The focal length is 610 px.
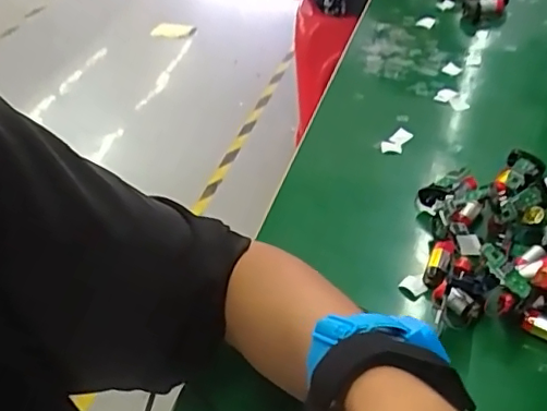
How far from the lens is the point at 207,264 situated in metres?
0.337

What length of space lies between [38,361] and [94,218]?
7.5 cm

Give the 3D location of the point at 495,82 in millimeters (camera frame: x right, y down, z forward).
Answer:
(238, -130, 652)

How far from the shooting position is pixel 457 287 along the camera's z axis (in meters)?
0.413

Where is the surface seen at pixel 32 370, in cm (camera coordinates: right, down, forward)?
(-11.5, 8.0, 29.9)

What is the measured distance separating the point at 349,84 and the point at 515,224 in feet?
0.965

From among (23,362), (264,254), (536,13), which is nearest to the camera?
(23,362)

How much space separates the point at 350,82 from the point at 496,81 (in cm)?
15.8

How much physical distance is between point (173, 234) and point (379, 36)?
494 millimetres

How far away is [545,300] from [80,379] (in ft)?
0.985

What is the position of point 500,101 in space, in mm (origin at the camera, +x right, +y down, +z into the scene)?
(233, -105, 620)

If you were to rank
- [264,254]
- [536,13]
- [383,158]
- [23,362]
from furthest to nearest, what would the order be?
[536,13] → [383,158] → [264,254] → [23,362]

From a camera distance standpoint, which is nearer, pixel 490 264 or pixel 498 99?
pixel 490 264

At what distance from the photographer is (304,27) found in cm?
150.7

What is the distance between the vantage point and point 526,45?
2.305 feet

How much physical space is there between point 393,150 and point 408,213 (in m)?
0.082

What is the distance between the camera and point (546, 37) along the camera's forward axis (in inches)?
28.17

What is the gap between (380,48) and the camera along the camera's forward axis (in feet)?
2.373

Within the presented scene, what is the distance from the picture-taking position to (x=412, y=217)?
521mm

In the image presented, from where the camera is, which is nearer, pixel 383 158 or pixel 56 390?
pixel 56 390

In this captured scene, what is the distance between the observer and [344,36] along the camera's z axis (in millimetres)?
1412

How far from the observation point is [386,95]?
65.3 centimetres
